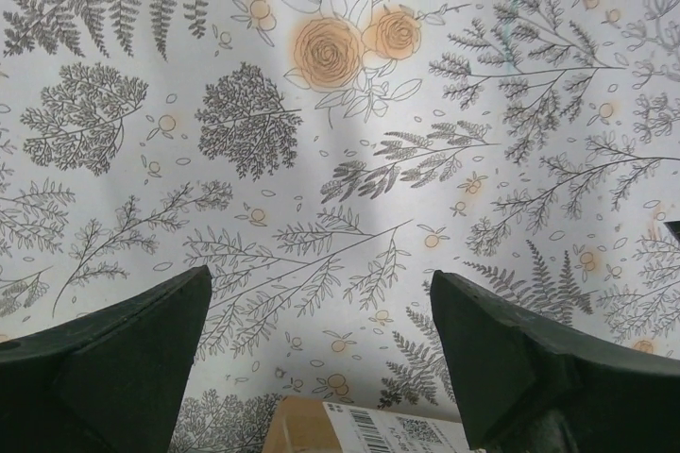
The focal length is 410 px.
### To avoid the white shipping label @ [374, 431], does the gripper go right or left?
Left.

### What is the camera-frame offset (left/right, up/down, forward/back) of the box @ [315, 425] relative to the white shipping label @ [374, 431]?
Left 3.1 centimeters, up 0.8 centimeters and back 0.9 centimeters.

